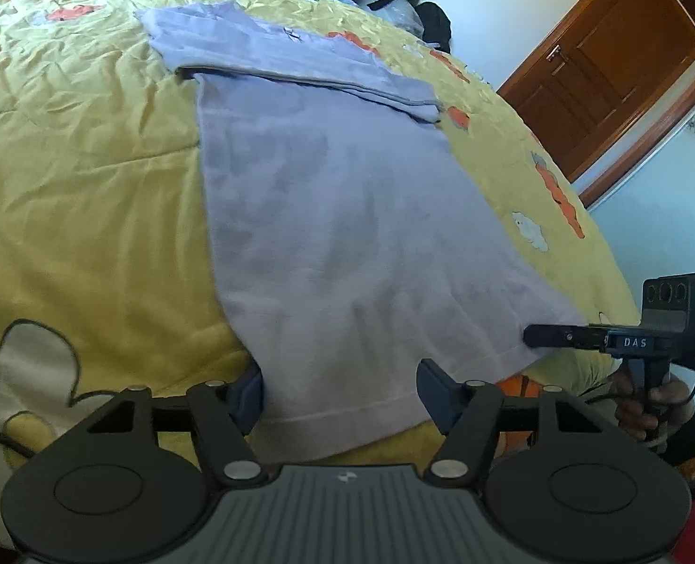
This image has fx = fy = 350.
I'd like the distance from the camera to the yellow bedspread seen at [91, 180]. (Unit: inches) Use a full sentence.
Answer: Seen from the camera, the yellow bedspread seen at [91, 180] lies at a depth of 6.0 in.
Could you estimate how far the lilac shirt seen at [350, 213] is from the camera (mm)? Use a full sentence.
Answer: The distance between the lens and the lilac shirt seen at [350, 213] is 238 mm.
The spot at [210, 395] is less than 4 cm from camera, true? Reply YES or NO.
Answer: NO
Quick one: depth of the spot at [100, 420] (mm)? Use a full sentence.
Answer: Measured from the camera, the spot at [100, 420] is 68 mm away.
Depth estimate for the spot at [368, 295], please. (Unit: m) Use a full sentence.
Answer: The spot at [368, 295] appears at a camera distance of 0.205 m.
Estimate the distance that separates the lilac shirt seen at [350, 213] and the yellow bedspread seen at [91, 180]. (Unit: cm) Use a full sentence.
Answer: Between the lilac shirt seen at [350, 213] and the yellow bedspread seen at [91, 180], the distance is 16.9 cm.
